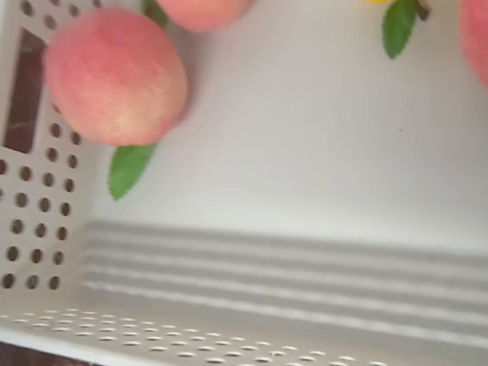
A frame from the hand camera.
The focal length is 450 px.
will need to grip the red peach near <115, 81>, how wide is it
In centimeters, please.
7.1 centimeters
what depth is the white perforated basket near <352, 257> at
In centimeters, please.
24.0 centimeters
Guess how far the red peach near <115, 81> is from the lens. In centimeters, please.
23.6 centimeters
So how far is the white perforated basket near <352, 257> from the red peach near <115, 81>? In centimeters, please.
15.1 centimeters
